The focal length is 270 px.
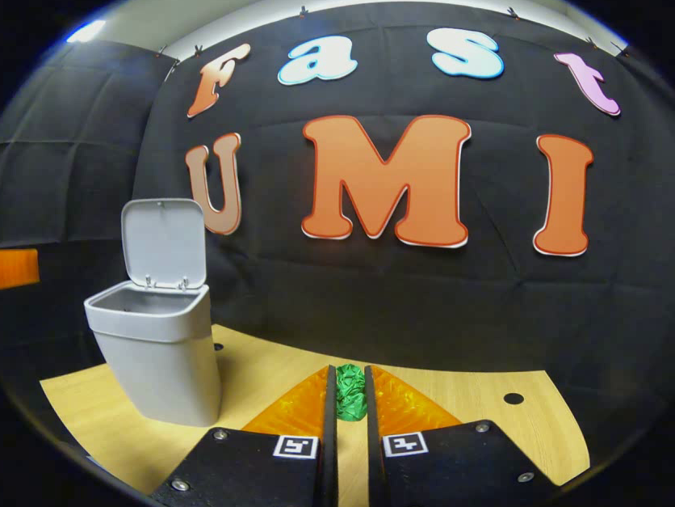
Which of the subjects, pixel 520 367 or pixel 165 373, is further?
pixel 520 367

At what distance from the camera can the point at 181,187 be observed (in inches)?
29.33

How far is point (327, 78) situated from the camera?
0.504m

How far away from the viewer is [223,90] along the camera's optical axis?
62.9 cm

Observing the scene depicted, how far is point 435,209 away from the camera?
47.7cm

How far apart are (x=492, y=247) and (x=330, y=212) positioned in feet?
1.161

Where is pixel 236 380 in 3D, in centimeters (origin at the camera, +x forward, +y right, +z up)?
(52.4, -24.6, -35.1)

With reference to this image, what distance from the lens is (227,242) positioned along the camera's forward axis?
0.699 meters

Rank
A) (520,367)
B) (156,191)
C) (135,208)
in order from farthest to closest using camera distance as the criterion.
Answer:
(156,191), (520,367), (135,208)

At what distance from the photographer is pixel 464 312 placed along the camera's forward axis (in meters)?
0.514

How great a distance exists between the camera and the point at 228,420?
15.23 inches

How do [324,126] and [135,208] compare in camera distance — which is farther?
[324,126]

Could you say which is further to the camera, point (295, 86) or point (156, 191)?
point (156, 191)

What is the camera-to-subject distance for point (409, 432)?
0.232ft

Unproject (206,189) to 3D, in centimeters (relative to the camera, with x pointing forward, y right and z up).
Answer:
(69.3, -40.2, 22.1)

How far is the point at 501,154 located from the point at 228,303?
87.3 centimetres

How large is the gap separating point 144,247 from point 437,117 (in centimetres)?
68.1

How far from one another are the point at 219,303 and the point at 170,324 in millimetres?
501

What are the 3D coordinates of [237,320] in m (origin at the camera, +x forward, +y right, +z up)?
(0.777, -0.328, -0.250)

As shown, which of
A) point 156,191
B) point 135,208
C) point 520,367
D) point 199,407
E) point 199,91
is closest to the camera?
point 199,407

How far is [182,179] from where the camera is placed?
0.736 m

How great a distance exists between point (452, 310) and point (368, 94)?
0.585 m

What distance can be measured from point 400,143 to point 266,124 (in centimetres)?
35.8
